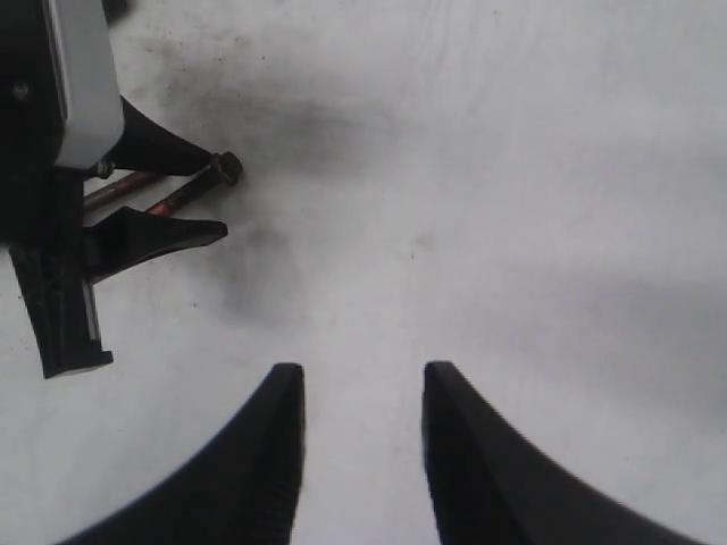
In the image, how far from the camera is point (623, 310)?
0.267 meters

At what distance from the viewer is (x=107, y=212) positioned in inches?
13.13

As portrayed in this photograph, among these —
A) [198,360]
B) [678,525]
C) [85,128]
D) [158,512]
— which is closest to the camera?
[158,512]

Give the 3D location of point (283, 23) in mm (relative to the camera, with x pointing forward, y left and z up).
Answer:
(307, 44, 123)

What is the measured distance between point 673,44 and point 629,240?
0.093 m

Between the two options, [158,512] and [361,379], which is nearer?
[158,512]

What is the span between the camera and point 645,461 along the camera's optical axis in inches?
10.45

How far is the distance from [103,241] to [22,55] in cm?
9.3

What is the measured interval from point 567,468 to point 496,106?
183mm

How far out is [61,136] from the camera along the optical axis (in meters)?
0.165

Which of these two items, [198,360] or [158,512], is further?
[198,360]

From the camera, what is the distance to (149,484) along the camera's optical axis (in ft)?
1.083

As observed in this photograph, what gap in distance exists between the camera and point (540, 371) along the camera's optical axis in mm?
277

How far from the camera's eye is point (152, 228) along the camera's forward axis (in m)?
0.246

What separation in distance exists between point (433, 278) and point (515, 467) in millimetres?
213

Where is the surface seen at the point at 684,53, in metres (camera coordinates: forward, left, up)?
(0.261, -0.149, 0.089)

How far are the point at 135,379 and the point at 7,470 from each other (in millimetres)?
113

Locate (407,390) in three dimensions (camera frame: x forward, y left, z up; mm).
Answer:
(292, -23, -76)

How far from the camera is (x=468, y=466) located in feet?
0.269

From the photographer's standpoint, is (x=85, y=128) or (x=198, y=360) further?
(x=198, y=360)

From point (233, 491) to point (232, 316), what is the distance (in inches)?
9.98

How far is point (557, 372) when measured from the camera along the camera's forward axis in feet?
0.901

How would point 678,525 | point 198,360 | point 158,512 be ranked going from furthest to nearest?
point 198,360, point 678,525, point 158,512
